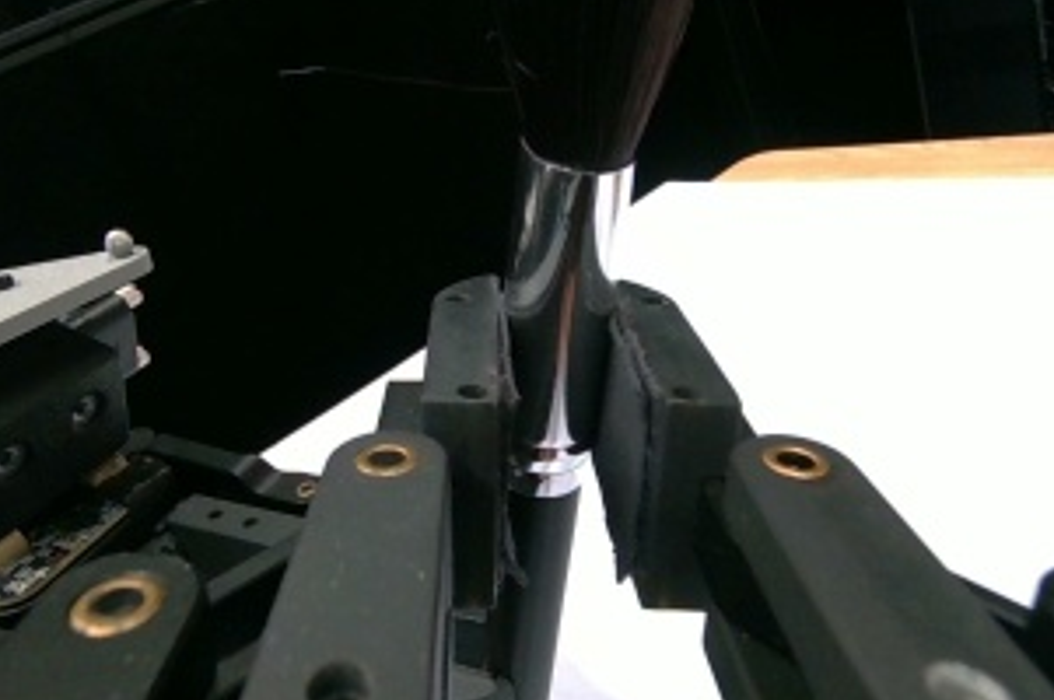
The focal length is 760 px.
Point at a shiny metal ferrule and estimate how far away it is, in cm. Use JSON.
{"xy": [572, 201], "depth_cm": 8.7}
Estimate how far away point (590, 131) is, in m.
0.081
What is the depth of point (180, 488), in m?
0.186
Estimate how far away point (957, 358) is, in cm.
29.7
